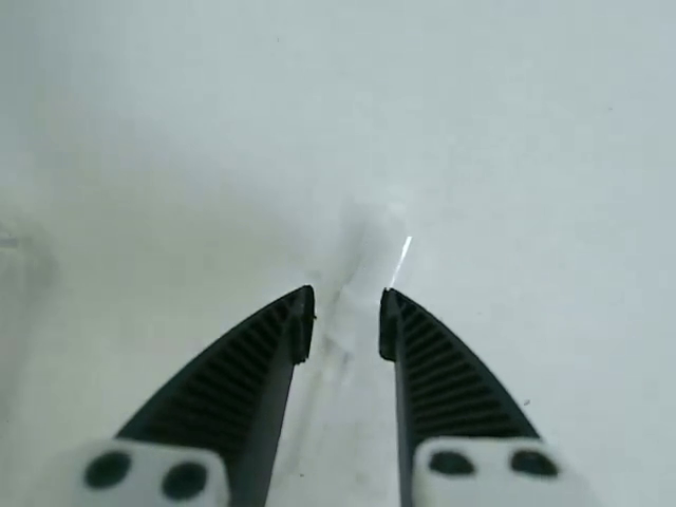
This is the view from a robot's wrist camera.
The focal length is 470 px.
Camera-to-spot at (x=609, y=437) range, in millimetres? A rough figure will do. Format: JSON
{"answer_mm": 183}
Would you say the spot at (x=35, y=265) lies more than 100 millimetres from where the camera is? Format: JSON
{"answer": true}
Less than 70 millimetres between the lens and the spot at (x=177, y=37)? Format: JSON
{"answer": false}
